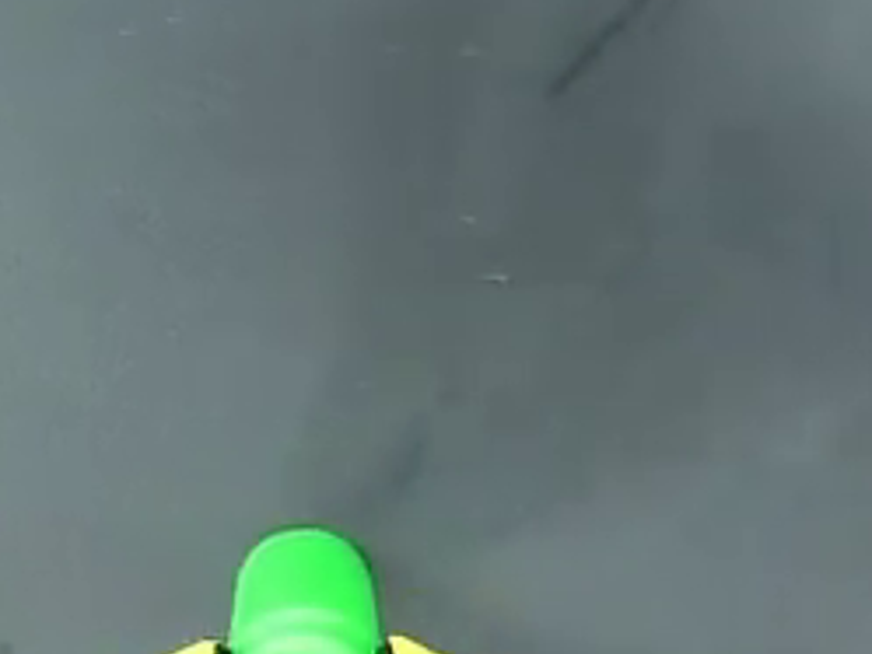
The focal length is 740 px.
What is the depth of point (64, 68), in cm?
15.3
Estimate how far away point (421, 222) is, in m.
0.154
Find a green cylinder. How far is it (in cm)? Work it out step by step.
Position in the image: (306, 599)
Edges: (232, 648), (376, 648)
Size in the image = 376 - 232 = 144 px
Physical size ≈ 2.1 cm
Distance = focal length * physical size / size in the image = 740 * 2.1 / 144 = 10.8 cm
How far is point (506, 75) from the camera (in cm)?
15.1
